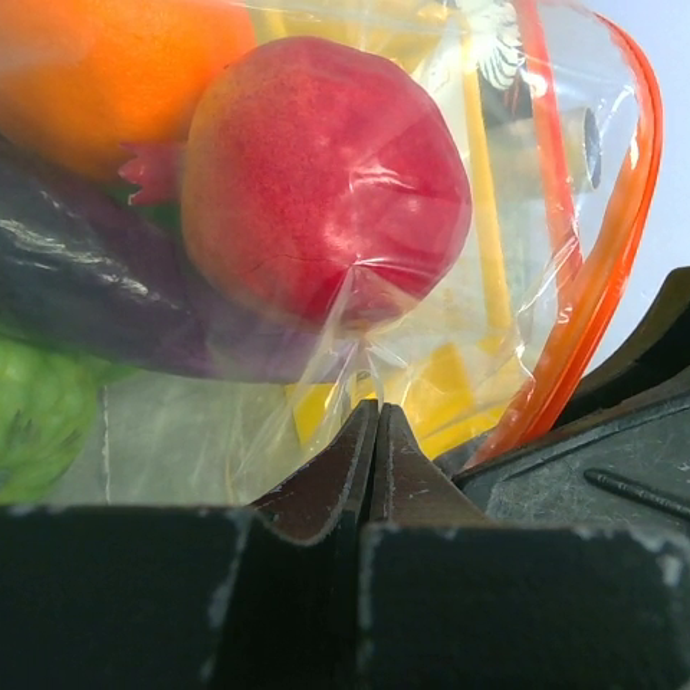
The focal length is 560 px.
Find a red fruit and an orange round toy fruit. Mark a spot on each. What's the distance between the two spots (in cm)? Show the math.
Red fruit: pixel (328, 190), depth ~ 13.1 cm
Orange round toy fruit: pixel (79, 79), depth ~ 14.2 cm
Gap across the image ~ 7.2 cm
Depth gap = 14.2 - 13.1 = 1.1 cm
Total distance = sqrt(gap across the image**2 + depth gap**2) = sqrt(7.2**2 + 1.1**2) = 7.3 cm
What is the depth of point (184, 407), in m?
0.28
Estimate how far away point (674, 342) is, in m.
0.18
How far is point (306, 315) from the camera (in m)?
0.14
